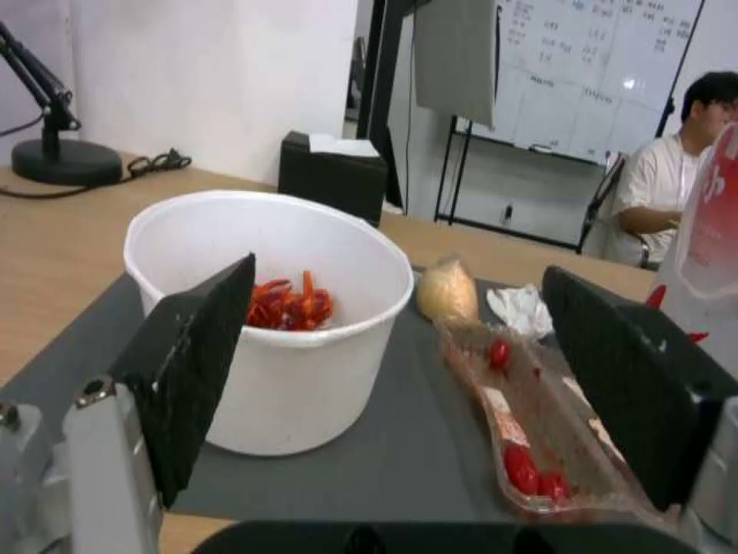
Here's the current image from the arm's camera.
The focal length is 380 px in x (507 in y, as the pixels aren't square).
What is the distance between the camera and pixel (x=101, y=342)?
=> 32 cm
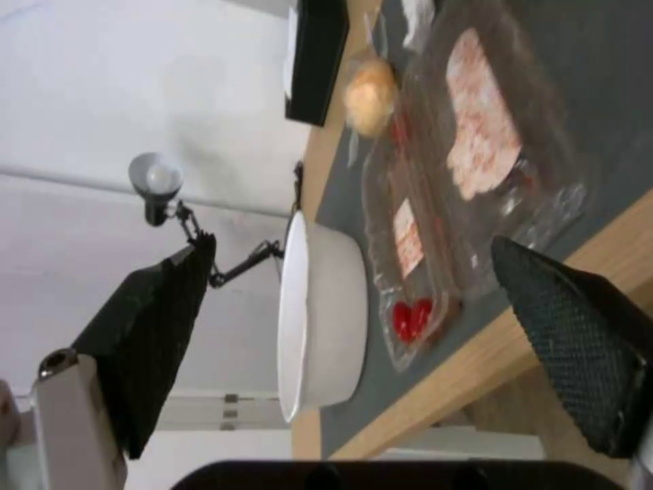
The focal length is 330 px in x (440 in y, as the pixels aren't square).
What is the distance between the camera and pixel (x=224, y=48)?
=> 79 cm
